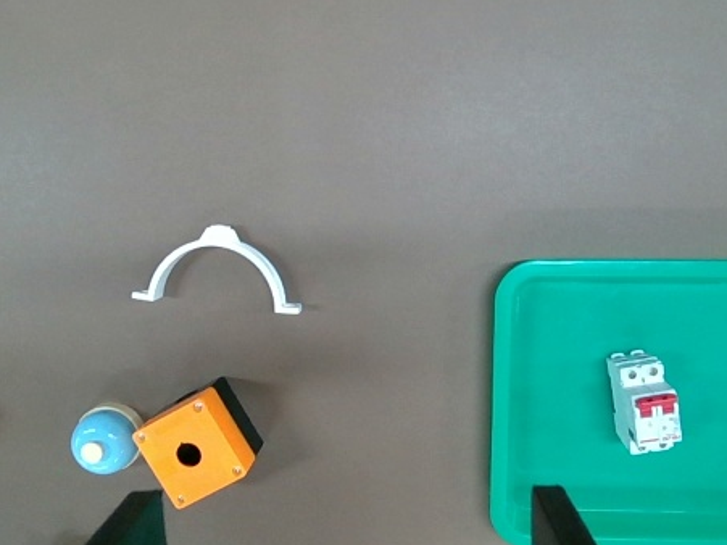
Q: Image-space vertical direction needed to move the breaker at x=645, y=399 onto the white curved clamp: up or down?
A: Up.
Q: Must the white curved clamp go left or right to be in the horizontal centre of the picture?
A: Right.
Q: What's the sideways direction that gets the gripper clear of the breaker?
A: Left.
